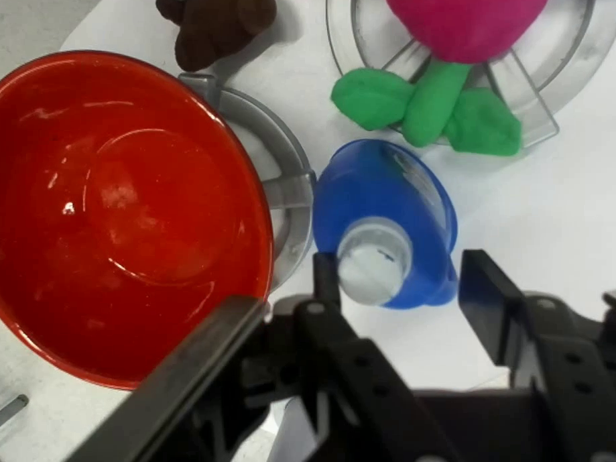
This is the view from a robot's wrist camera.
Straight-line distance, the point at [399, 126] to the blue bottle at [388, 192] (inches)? About 2.4 inches.
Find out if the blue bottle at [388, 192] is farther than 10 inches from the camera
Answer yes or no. No.
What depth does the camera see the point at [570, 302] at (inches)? About 10.2 inches.
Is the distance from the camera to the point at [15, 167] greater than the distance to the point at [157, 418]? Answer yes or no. Yes.
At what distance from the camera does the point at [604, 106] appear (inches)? About 9.1 inches.
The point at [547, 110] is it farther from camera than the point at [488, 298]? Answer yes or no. Yes.
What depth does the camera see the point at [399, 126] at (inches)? About 9.4 inches.
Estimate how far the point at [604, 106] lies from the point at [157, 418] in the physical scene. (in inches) About 9.4 inches.
